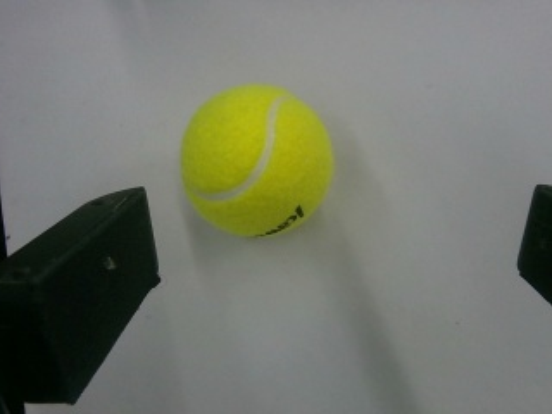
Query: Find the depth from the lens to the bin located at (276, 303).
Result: I'd need a view that shows the bin, and this one doesn't.
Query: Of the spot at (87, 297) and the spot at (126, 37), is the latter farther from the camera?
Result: yes
